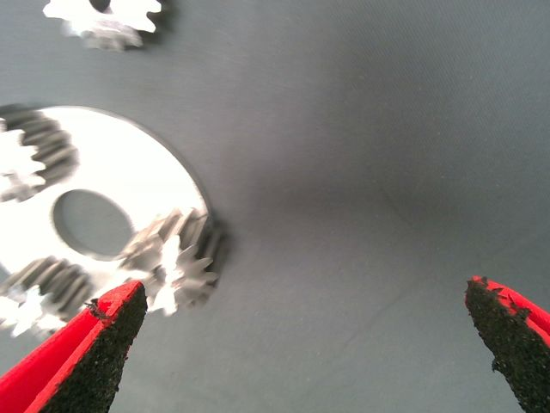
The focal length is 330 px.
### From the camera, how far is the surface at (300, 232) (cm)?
19.7 cm

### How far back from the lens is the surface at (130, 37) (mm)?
145 mm

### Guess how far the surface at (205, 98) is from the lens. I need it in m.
0.160 m

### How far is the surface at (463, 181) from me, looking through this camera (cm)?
18.1 cm

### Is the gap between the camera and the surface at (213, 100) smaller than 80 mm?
No

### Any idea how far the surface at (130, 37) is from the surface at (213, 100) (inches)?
1.7 in

